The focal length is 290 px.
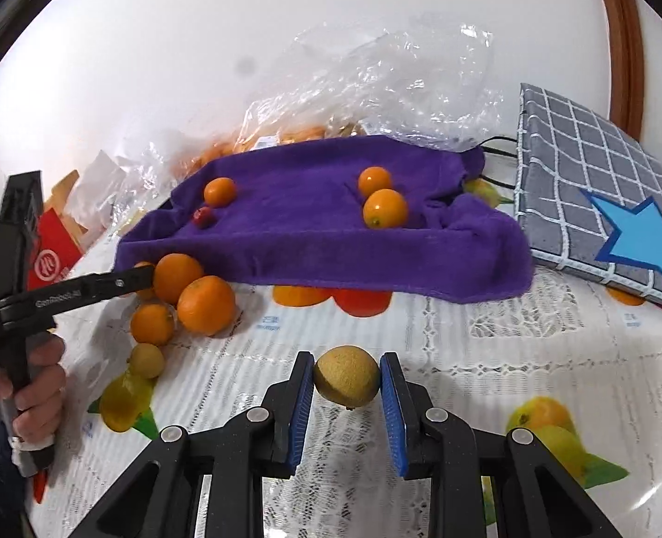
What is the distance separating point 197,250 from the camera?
20.8 centimetres

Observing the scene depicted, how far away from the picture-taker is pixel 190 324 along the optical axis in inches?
6.59

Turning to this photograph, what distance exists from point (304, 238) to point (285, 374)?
8.3cm

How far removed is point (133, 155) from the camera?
0.365m

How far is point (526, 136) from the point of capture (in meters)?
0.254

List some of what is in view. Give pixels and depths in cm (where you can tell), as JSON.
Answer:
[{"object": "round tan fruit", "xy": [347, 376], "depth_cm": 10.1}, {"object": "grey checked cushion", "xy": [598, 180]}, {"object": "small pale fruit", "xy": [146, 359], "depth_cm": 15.3}]

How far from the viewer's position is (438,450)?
0.060 metres

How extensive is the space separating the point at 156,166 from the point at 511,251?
50.8cm

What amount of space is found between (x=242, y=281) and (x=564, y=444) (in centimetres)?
23.1

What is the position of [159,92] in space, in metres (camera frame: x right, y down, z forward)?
(-0.408, -0.421, 0.491)

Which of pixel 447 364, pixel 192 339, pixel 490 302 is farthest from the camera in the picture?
pixel 192 339

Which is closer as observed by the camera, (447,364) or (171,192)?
(447,364)

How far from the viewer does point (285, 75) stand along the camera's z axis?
1.302 ft

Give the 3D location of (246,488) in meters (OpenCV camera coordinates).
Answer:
(-0.019, 0.045, 0.045)

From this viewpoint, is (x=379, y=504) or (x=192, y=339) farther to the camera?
(x=192, y=339)

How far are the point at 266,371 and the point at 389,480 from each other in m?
0.089

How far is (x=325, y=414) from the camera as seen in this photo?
12.6cm

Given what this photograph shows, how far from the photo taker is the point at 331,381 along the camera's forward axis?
0.102 m
